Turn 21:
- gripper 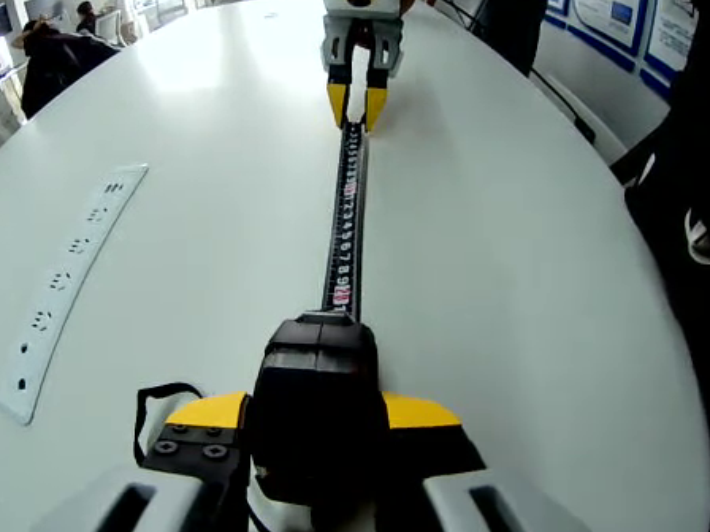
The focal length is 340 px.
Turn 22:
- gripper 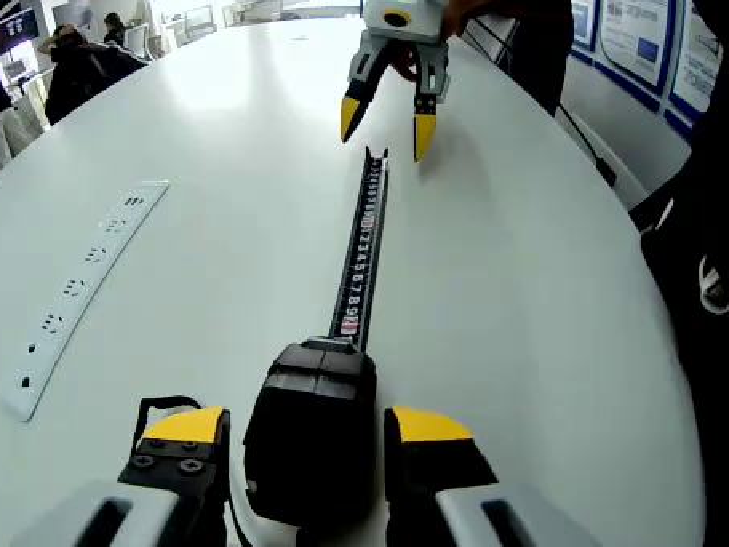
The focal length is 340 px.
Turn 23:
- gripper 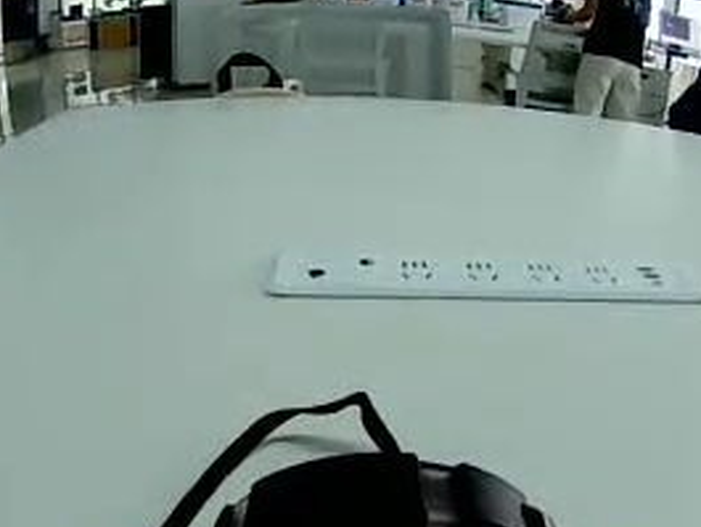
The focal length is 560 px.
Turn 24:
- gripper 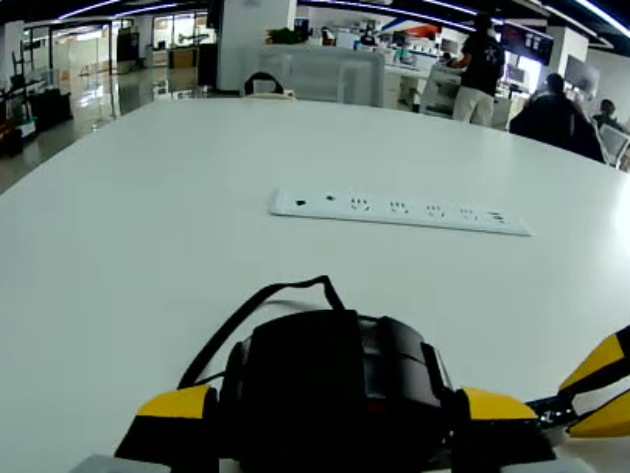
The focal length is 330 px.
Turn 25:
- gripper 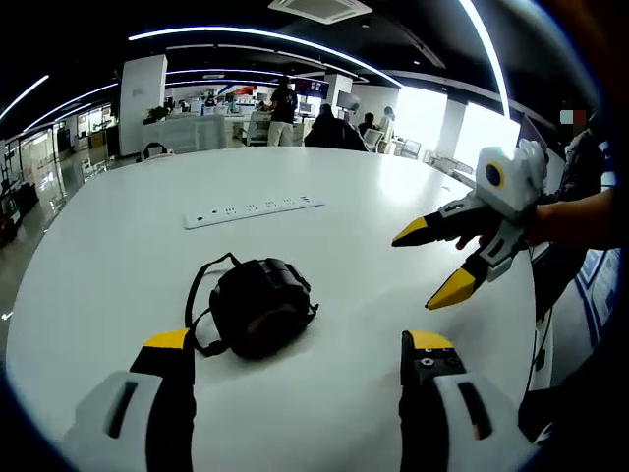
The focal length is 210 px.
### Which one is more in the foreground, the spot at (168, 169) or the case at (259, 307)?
the case at (259, 307)

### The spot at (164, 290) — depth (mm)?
212 mm

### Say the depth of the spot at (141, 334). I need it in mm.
155 mm

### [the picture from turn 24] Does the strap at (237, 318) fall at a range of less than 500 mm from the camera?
yes

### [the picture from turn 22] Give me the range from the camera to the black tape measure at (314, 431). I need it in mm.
100 mm

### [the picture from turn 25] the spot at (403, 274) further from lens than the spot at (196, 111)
no

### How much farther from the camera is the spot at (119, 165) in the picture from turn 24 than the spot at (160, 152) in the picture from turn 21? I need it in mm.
79 mm

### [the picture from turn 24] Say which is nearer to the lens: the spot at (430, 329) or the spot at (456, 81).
the spot at (430, 329)

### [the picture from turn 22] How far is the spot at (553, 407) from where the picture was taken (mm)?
187 mm

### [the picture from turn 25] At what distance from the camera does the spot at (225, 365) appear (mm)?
161 mm

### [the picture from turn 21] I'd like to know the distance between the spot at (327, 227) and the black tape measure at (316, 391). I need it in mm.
175 mm

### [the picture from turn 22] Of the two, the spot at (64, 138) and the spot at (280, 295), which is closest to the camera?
the spot at (280, 295)

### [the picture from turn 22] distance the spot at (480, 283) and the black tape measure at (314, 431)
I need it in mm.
191 mm

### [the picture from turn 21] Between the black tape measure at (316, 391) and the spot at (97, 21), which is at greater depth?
the spot at (97, 21)

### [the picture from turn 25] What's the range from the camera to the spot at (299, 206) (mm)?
441 mm

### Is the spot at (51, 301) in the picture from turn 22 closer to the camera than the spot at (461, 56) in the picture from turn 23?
yes

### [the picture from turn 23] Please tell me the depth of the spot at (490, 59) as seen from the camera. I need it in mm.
3465 mm

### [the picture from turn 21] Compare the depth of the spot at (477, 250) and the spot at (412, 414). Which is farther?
the spot at (477, 250)

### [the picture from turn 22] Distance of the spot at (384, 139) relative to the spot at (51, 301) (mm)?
415 mm

